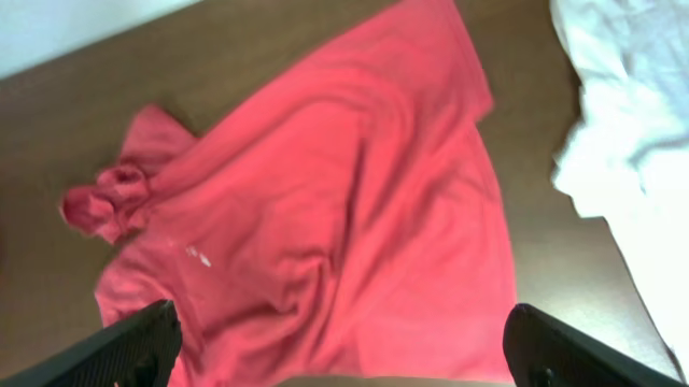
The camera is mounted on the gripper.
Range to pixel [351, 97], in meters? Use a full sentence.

Relative to the camera, pixel [351, 97] sits at a depth of 0.44 meters.

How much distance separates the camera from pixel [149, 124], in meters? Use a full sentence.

In this image, the depth of pixel [149, 124] is roughly 0.49 meters.

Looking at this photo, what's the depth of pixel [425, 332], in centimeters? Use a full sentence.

Pixel [425, 332] sits 42 centimeters from the camera.

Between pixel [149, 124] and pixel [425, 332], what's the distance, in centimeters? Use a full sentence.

distance from pixel [149, 124] to pixel [425, 332] is roughly 46 centimeters

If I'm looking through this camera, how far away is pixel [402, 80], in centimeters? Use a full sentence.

Looking through the camera, pixel [402, 80] is about 43 centimeters away.

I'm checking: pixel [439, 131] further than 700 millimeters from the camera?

nope

